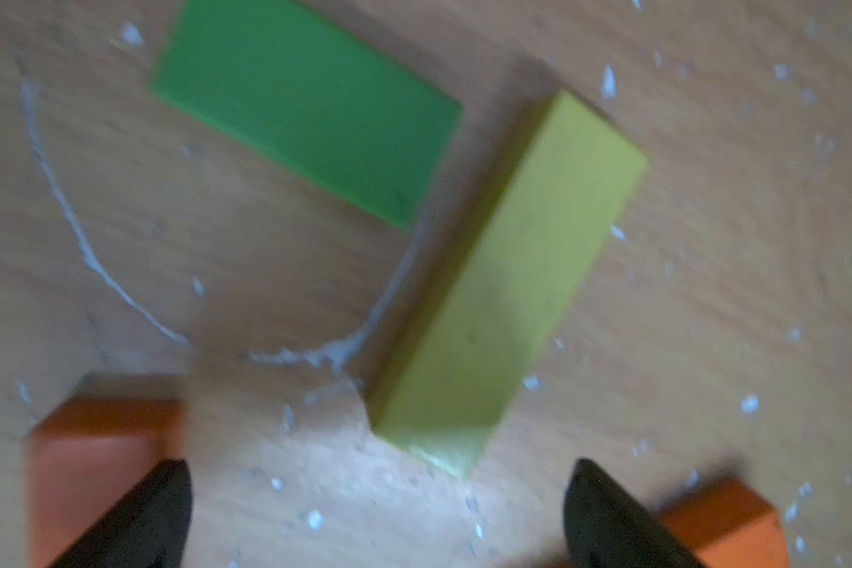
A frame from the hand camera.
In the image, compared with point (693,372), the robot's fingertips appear lower.
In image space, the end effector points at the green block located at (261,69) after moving up.
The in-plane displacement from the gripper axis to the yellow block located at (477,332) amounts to 3 cm to the right and 2 cm up.
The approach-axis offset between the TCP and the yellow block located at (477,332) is 2 cm.
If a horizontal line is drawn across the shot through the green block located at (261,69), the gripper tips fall below it.
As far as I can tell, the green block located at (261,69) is 9 cm from the camera.
